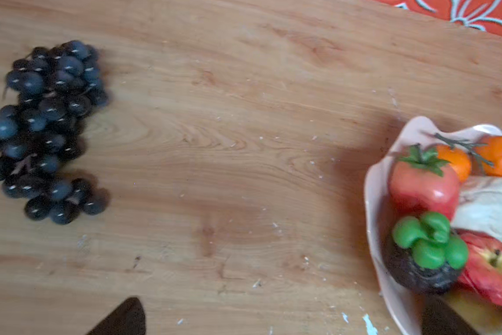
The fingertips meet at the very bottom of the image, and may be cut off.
What's the remaining forward stroke to the apple at (492,276)?
10.5 centimetres.

Sideways move to line up with the apple at (492,276), please.
Right 17.2 centimetres.

